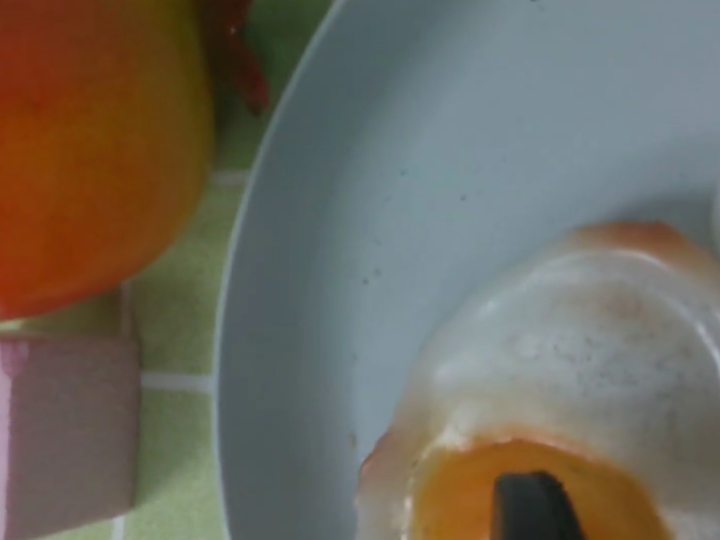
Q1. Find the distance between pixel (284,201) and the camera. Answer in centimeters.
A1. Around 15.5 centimeters.

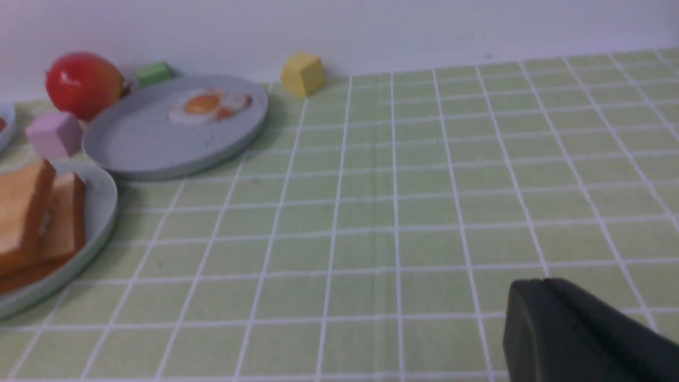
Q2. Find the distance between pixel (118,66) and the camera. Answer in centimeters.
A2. Around 60.6 centimeters.

